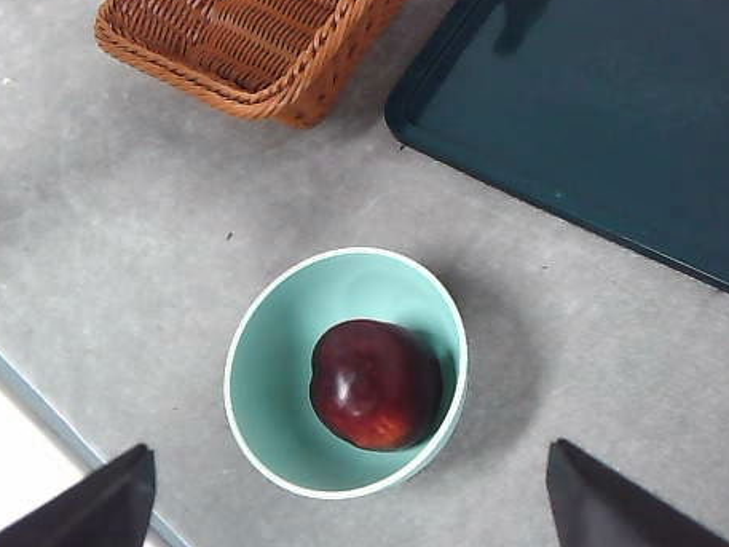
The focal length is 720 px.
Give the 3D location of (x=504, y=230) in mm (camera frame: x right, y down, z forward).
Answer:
(75, -23, 389)

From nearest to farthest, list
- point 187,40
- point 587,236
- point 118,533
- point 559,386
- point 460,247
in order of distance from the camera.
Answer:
point 118,533 < point 559,386 < point 587,236 < point 460,247 < point 187,40

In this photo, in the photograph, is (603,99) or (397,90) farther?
(397,90)

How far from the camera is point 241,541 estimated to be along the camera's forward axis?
0.369 metres

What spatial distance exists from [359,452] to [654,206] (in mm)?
191

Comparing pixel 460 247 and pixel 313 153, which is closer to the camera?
pixel 460 247

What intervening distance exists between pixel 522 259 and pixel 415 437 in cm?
11.2

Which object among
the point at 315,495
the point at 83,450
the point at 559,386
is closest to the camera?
the point at 315,495

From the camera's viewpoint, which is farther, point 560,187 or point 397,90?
point 397,90

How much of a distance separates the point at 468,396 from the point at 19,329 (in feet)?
1.023

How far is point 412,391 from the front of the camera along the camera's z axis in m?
0.326

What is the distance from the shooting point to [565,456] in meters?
0.113

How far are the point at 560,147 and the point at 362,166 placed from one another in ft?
0.382

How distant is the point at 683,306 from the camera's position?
0.340 meters

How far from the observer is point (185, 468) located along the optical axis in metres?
0.398

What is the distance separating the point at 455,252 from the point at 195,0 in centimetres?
28.5

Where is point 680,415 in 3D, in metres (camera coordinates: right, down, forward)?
(0.140, 0.063, 0.321)

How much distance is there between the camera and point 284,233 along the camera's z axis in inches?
17.31

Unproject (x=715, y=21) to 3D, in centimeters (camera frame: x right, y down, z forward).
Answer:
(18.6, -13.4, 39.0)

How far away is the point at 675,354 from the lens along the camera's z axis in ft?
1.091

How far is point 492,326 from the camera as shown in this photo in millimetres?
370

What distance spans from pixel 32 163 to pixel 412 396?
1.251 feet

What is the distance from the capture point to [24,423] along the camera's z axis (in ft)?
1.484
